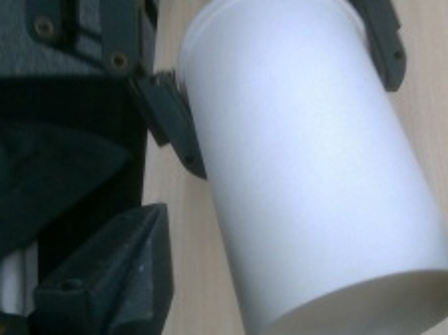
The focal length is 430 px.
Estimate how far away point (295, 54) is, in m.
0.114
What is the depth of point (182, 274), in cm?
19.4
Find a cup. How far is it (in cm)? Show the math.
Pixel: (317, 188)
Endpoints: (216, 206), (402, 129)
Size in the image = √((402 - 216)² + (206 - 129)²) = 201 px
Actual size ≈ 4.9 cm
Distance from the camera = focal length · actual size / size in the image = 430 · 4.9 / 201 = 10.5 cm
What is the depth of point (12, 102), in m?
0.371
